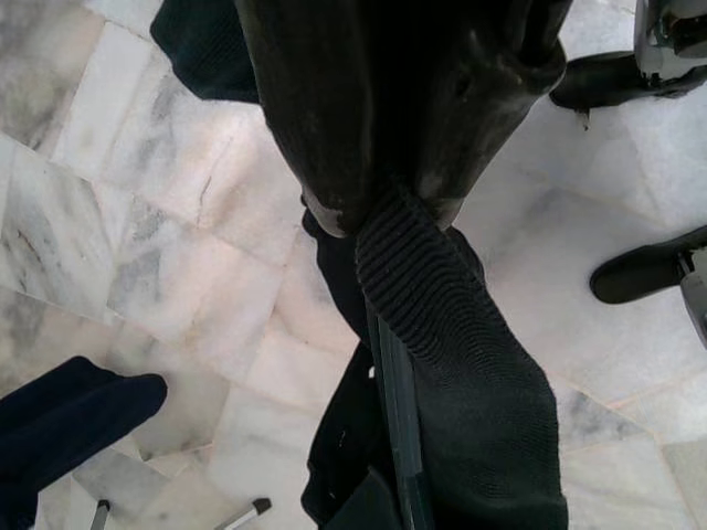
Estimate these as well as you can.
**Question:** What's the camera depth reading for pixel (154, 142), in meters? Answer in a sentence.
**Answer:** It's about 0.860 meters away.

**Question:** Give me the depth of pixel (270, 192). [meters] Tell me briefly.
**Answer:** Roughly 0.809 meters from the viewpoint.

**Question:** Identify whichever of pixel (281, 288) and pixel (656, 209) lies farther from the camera. Answer in a sentence.
**Answer:** That's pixel (281, 288).

**Question:** Between pixel (281, 288) and pixel (605, 51), what's the distance, in meters? Answer in a sentence.
**Answer:** It's about 0.640 meters.

**Question:** Guess how far pixel (644, 373) is from the lens. [meters] Tell me briefly.
**Answer:** Estimated at 0.682 meters.

